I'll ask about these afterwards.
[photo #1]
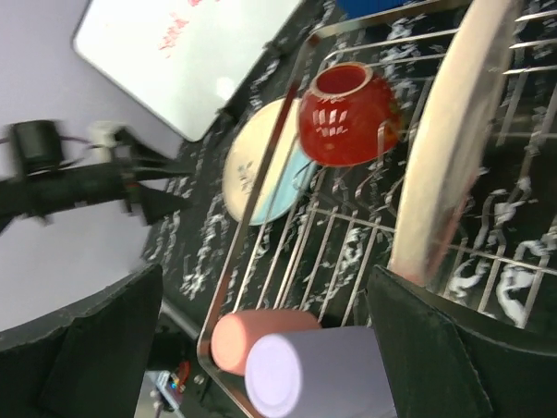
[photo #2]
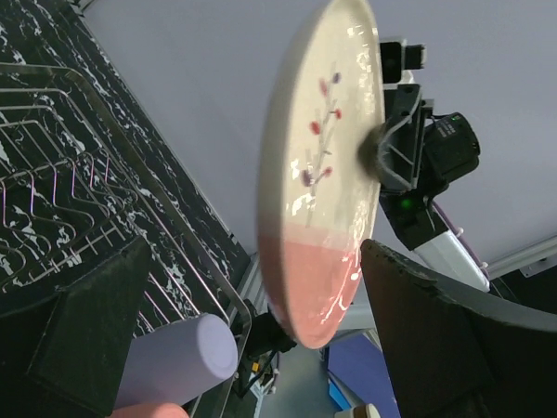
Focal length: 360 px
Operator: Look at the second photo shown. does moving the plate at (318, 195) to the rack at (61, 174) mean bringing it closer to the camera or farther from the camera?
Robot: farther
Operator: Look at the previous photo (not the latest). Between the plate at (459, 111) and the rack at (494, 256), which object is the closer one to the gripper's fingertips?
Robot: plate
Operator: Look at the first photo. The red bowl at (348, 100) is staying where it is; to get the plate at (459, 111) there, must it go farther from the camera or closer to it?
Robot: farther
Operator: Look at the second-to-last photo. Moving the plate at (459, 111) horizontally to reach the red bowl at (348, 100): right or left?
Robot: left
